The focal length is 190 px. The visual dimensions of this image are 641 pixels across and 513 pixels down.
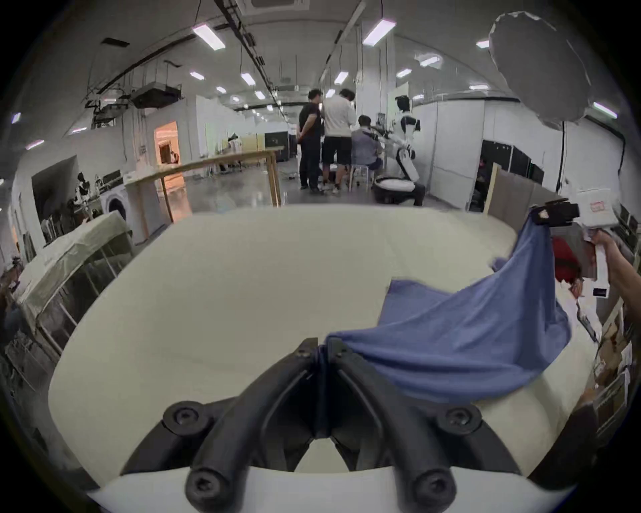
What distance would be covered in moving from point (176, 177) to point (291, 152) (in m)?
4.573

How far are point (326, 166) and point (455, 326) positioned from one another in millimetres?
2972

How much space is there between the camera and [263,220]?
2.566ft

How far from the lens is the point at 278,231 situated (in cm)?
69.2

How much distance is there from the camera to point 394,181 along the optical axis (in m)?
2.312

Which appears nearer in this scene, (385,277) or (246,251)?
(385,277)

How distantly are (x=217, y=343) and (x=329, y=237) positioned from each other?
0.473 m

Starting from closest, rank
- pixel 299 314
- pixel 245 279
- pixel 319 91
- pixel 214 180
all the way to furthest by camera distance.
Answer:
1. pixel 299 314
2. pixel 245 279
3. pixel 319 91
4. pixel 214 180

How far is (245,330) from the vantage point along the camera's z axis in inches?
12.97

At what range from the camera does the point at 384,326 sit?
32.5 centimetres

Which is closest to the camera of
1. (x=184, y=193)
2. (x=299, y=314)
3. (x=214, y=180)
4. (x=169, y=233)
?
(x=299, y=314)

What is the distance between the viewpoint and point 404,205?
238.3 cm

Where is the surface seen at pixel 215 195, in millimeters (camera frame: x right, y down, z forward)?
(-2224, -1301, 3501)

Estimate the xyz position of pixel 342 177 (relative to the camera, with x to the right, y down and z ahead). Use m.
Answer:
(0.330, -1.246, 2.789)

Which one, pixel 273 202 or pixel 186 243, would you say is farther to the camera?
pixel 273 202

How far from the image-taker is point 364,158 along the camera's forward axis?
2622 mm

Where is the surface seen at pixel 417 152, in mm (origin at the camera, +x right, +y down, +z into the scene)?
(1931, -2097, 3111)

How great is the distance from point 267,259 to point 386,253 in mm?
358

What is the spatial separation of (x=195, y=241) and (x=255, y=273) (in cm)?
37.4

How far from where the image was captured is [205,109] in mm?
4451

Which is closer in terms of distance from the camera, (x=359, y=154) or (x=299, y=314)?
(x=299, y=314)

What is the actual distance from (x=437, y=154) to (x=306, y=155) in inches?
88.63

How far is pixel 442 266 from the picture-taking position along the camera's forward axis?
1.652 ft
